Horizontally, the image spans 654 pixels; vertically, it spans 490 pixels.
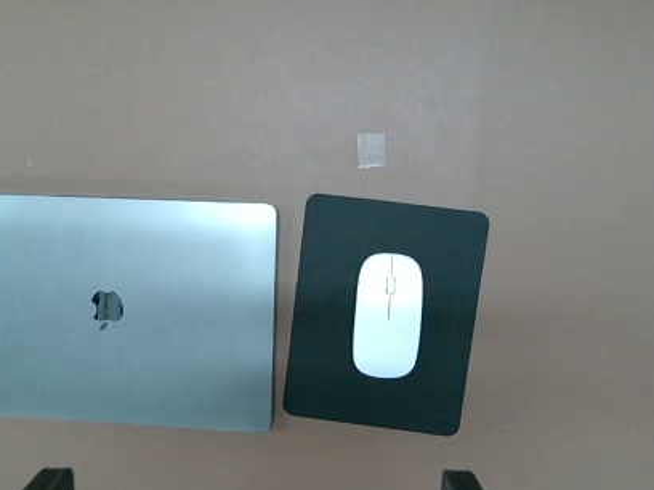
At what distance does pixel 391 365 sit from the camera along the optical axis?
56.7 centimetres

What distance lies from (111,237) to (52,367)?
13.7 cm

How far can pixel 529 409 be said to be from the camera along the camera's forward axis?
1.869 feet

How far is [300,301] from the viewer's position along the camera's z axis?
564mm

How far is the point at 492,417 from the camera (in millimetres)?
571

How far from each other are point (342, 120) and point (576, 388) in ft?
1.047

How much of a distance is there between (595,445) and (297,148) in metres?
0.382

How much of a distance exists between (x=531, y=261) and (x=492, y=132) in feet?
0.391

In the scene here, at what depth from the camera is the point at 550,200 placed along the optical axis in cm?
55.2

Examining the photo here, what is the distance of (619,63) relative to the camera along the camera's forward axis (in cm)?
54.0

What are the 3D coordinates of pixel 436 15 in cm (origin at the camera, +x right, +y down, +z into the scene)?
(9.4, -19.8, 54.0)

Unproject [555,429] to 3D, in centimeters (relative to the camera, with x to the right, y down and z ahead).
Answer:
(20.7, 16.8, 57.1)

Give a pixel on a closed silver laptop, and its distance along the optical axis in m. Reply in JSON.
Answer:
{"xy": [114, 313], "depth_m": 0.559}

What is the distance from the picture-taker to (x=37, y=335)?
56.4 cm

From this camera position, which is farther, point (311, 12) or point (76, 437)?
point (76, 437)

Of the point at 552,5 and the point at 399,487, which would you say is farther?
the point at 399,487

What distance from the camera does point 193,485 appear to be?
1.917ft

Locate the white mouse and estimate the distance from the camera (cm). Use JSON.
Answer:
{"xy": [388, 316], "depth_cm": 56.3}
